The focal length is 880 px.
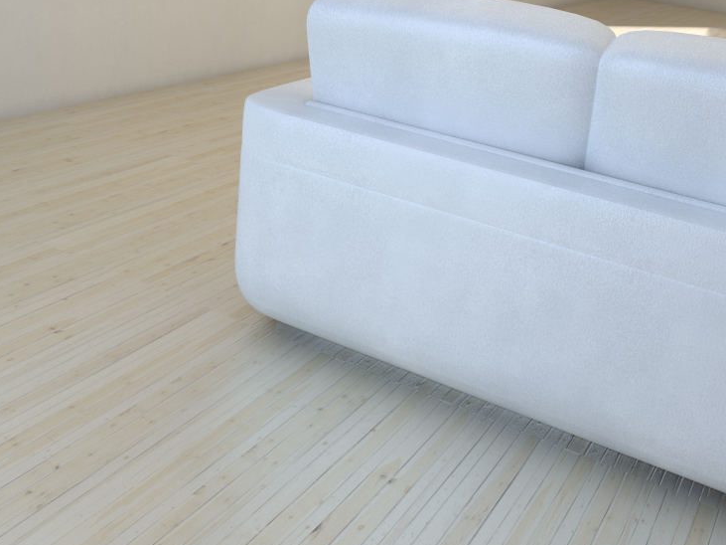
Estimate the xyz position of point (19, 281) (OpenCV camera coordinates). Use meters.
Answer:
(-0.89, 0.02, 2.28)

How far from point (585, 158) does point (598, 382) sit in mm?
445

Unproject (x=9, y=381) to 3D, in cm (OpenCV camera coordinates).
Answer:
(-75, 23, 186)

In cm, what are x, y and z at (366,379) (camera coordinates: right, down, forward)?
(1, 25, 204)

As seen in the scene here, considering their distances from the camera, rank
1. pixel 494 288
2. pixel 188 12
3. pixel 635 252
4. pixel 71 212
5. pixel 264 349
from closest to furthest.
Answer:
pixel 635 252, pixel 494 288, pixel 264 349, pixel 71 212, pixel 188 12

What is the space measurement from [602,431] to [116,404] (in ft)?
3.28

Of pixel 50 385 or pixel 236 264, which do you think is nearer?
pixel 50 385

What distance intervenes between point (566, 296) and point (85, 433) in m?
0.98

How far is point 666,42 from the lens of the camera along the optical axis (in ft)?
5.27

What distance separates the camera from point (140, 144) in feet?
11.3

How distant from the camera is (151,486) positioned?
5.28 ft

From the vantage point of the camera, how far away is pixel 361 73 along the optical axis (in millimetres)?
1897

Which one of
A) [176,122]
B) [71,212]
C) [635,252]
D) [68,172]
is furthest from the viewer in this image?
[176,122]

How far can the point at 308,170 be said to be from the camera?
1918 millimetres

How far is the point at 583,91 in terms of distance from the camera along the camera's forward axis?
1671 millimetres

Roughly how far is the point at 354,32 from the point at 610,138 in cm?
57

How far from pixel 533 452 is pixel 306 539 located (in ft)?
1.86

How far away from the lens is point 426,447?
182 centimetres

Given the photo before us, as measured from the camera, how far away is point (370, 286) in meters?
1.93

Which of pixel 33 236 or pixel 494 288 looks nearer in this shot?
pixel 494 288

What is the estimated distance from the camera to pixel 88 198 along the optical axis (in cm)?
287

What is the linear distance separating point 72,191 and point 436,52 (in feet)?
5.23

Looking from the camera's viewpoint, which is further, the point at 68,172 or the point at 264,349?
the point at 68,172
